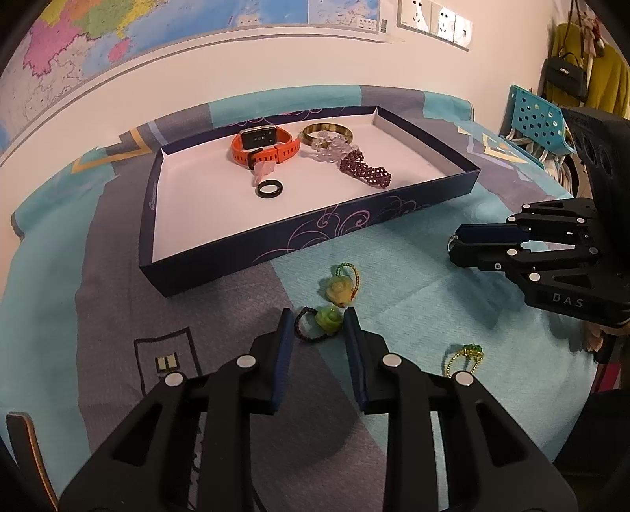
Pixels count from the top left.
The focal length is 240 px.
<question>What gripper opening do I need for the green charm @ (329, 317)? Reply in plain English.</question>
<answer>The width of the green charm @ (329, 317) is 1.4 cm.</answer>
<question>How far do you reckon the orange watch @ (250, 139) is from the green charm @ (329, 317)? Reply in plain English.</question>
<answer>A straight line from the orange watch @ (250, 139) to the green charm @ (329, 317) would be 21.9 cm long.</answer>
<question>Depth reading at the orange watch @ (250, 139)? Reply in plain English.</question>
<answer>The estimated depth of the orange watch @ (250, 139) from the camera is 24.6 cm.</answer>
